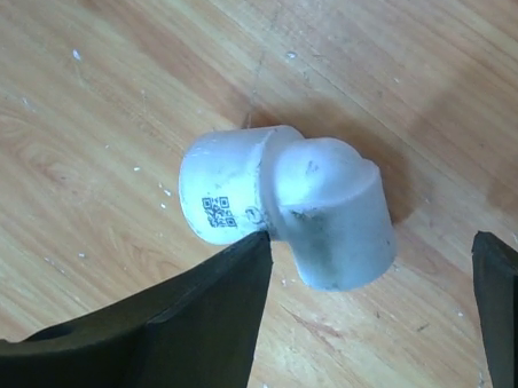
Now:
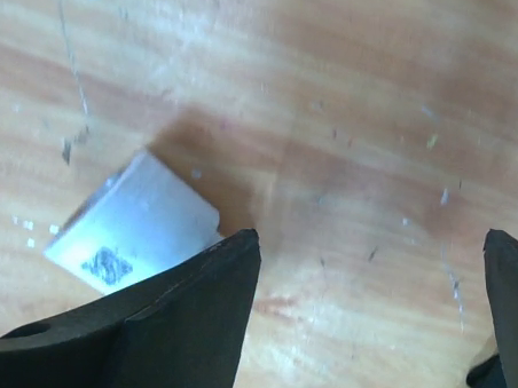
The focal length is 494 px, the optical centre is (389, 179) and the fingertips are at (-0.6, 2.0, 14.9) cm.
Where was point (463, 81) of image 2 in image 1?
out of view
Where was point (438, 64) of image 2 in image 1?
out of view
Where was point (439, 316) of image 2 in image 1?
out of view
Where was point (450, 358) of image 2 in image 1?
out of view
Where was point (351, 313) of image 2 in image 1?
[383, 364]
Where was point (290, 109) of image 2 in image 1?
[403, 192]
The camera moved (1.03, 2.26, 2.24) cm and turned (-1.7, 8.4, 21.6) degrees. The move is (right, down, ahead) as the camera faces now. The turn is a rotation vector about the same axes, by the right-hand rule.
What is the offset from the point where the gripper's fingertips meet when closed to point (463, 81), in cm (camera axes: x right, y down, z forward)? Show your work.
In image 1: out of view, so can't triangulate
Estimated depth ≈ 14.2 cm
Right of the camera = (x - centre x) * depth / focal length = (463 - 389) * 14.2 / 494 = 2.1 cm
Down from the camera = (y - centre y) * depth / focal length = (81 - 179) * 14.2 / 494 = -2.8 cm
From the fingertips = (right, down, depth) - fingertips = (2.1, -2.8, 14.2) - (-0.6, 2.0, 14.9) = (2.7, -4.8, -0.7) cm
Between the fingers? no
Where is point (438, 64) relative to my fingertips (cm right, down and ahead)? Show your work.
In image 1: out of view, so can't triangulate
Estimated depth ≈ 13.9 cm
Right of the camera = (x - centre x) * depth / focal length = (438 - 389) * 13.9 / 494 = 1.4 cm
Down from the camera = (y - centre y) * depth / focal length = (64 - 179) * 13.9 / 494 = -3.2 cm
From the fingertips = (right, down, depth) - fingertips = (1.4, -3.2, 13.9) - (-0.6, 2.0, 14.9) = (2.0, -5.2, -1.0) cm
Between the fingers? no
